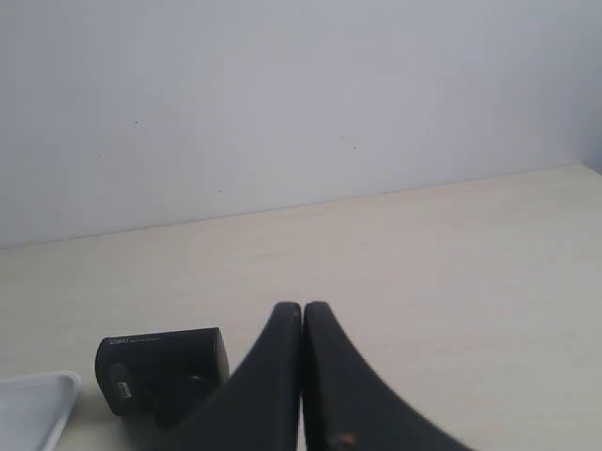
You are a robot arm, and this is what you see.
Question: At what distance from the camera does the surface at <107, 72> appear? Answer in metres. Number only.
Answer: 0.601

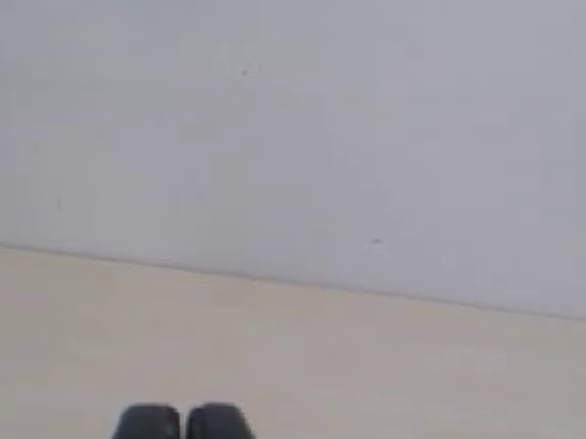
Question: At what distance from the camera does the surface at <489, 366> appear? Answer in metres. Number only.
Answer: 0.659

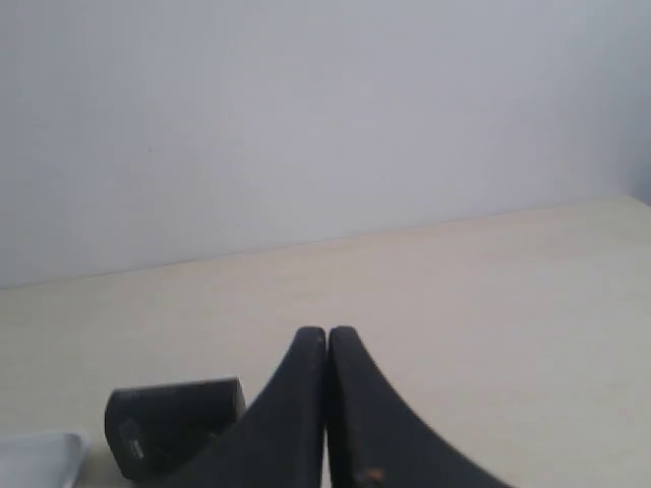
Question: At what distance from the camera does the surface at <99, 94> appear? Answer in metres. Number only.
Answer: 0.606

